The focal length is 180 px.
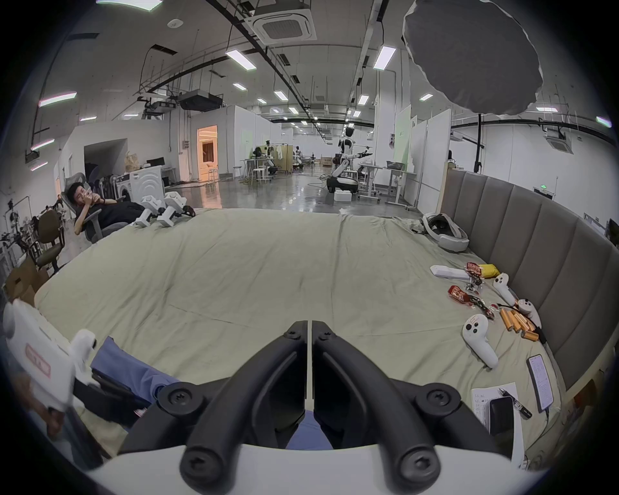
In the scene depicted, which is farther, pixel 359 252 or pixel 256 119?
pixel 256 119

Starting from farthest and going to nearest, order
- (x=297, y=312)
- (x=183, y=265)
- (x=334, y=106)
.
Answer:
(x=334, y=106), (x=183, y=265), (x=297, y=312)

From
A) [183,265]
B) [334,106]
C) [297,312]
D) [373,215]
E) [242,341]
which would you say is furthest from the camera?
[334,106]

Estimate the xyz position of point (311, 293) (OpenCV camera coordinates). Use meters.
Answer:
(0.005, 0.106, 0.419)

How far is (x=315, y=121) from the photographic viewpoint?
595.8cm

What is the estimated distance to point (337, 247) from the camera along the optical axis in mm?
629

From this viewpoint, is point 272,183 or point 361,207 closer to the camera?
point 361,207

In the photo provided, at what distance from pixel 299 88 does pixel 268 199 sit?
5724 mm

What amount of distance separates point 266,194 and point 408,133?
10.928 ft

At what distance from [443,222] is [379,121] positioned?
5.593 meters

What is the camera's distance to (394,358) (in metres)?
0.264

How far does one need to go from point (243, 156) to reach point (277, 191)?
344.0 centimetres

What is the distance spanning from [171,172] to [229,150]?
250.4cm

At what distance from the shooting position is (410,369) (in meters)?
0.240

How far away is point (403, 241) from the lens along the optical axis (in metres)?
0.697

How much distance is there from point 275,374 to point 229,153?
755.2 centimetres

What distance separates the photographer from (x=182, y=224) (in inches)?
31.39

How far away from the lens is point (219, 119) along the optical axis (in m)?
5.368

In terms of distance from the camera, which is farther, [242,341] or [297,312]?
[297,312]

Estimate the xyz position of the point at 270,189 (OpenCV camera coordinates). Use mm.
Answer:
(-987, -1500, 4478)

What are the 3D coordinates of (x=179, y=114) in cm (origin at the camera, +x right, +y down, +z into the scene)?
(-498.4, -511.0, 458.8)

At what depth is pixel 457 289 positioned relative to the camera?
0.410 m

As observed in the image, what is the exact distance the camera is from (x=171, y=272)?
0.441m
